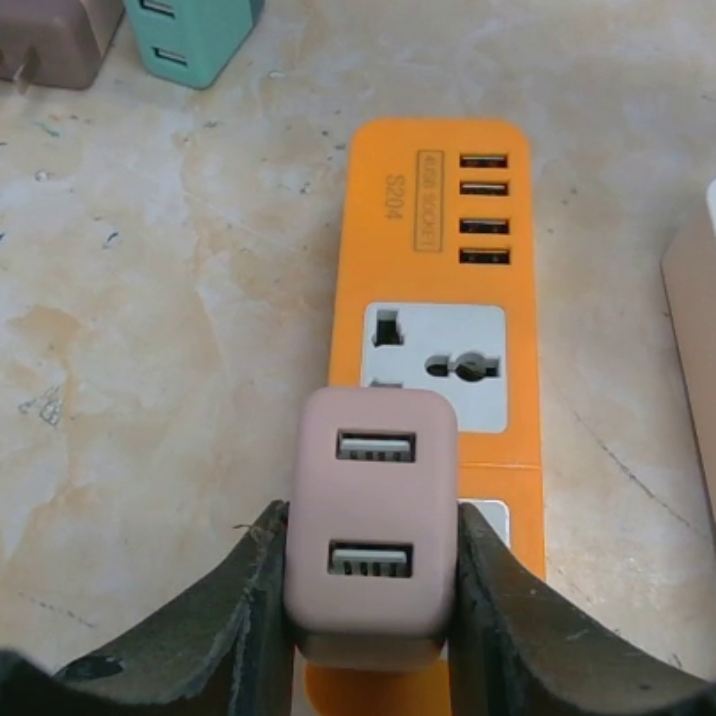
(1) Should the photographer's focus distance for the pinkish-brown USB plug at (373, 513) be set nearer or farther compared with that for the orange socket strip?
Solution: nearer
(2) Trimming the picture strip by strip from its bottom, does the orange socket strip survive longer than the pinkish-brown USB plug?
Solution: yes
